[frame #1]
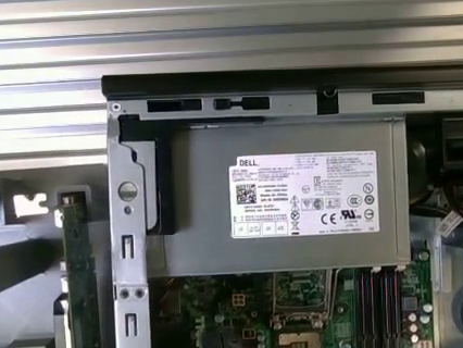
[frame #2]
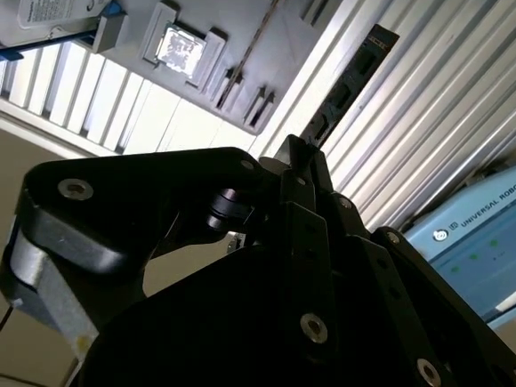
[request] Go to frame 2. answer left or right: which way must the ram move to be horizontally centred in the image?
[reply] left
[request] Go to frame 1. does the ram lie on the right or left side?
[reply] left
